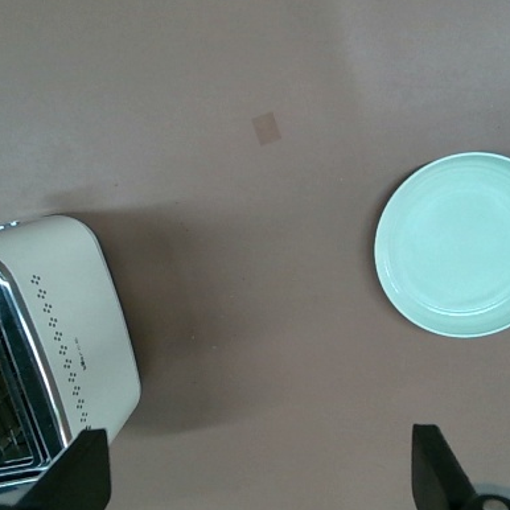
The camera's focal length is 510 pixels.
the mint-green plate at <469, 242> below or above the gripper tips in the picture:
above
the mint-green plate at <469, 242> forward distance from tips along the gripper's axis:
39.3 cm
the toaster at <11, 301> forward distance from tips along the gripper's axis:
23.8 cm
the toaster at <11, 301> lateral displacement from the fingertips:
left 21.6 cm
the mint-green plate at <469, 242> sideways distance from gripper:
right 19.7 cm
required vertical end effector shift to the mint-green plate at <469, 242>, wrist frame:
up 3.1 cm
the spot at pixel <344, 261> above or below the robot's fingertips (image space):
above
